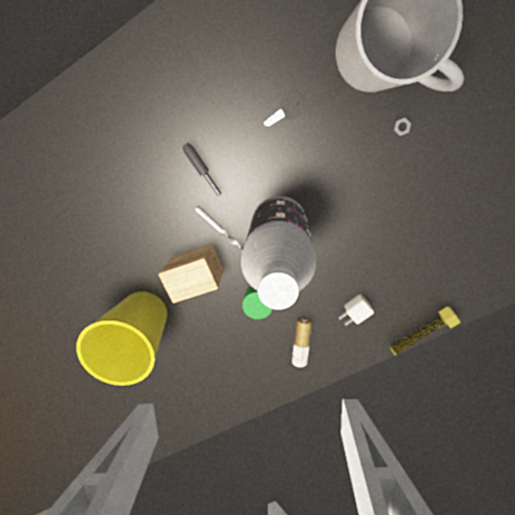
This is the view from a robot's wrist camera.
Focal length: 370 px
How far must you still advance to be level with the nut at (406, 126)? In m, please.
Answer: Close to 0.349 m.
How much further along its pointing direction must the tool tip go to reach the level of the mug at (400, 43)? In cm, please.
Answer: 34.6 cm from the fingertips.
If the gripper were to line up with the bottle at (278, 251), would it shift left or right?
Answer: Going by the photo, right.
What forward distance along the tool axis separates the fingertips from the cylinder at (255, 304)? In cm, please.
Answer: The cylinder at (255, 304) is 34.1 cm ahead.
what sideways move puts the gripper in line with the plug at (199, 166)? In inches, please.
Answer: Should be 3.1 in to the left.
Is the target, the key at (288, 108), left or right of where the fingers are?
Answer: Should be right.
